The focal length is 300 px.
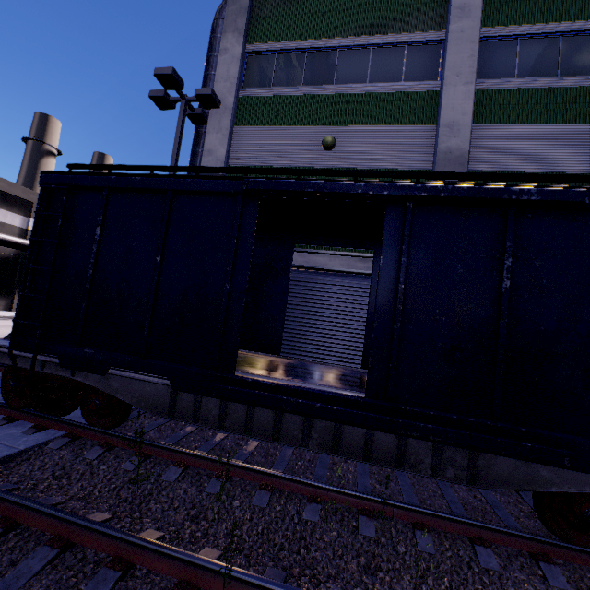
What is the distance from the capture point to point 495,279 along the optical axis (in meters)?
4.05

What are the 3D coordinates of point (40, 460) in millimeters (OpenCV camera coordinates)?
(-4121, 2675, 4770)

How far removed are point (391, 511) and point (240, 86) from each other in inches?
525

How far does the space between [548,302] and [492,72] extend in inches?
376

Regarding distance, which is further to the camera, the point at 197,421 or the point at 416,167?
the point at 416,167

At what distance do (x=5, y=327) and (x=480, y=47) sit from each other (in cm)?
2771

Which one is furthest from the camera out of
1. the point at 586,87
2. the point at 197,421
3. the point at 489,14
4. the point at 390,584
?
the point at 489,14

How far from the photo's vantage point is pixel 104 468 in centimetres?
473

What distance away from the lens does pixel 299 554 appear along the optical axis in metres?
3.61

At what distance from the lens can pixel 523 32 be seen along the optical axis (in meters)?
9.23

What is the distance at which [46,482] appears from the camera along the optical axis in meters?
4.30

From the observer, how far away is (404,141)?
963cm

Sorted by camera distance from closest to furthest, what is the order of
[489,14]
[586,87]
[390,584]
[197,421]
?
[390,584] < [197,421] < [586,87] < [489,14]

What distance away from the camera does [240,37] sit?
11.0 metres

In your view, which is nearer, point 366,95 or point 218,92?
point 366,95

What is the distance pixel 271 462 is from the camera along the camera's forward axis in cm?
557

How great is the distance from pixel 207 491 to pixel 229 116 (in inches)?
451

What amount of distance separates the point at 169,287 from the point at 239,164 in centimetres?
733

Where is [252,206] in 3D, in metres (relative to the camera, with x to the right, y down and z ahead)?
(-0.71, -1.46, 4.88)

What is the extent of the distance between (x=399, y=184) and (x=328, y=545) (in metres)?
4.93

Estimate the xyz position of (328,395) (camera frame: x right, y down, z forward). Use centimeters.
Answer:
(49, 147, 430)

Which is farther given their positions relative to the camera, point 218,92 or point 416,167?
point 218,92

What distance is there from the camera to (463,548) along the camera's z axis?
3.92 m
